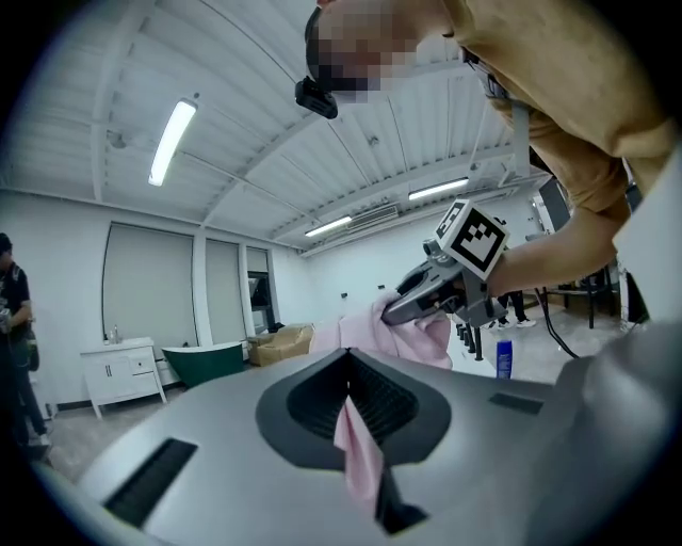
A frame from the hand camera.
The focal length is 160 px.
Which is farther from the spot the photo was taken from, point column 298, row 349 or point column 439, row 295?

point column 298, row 349

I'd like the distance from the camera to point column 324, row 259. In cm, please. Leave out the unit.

483

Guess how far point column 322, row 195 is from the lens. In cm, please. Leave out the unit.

286

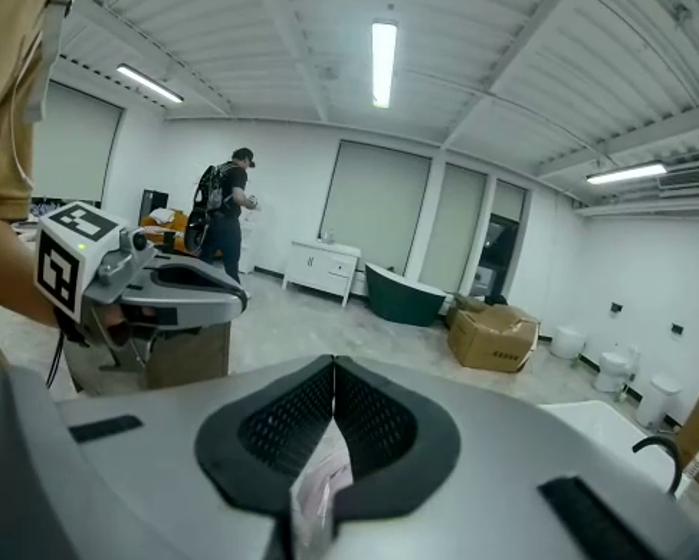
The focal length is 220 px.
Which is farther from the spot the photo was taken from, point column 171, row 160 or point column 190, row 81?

point column 171, row 160

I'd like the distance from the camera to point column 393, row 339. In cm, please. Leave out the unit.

251

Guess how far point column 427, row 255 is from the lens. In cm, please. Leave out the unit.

348

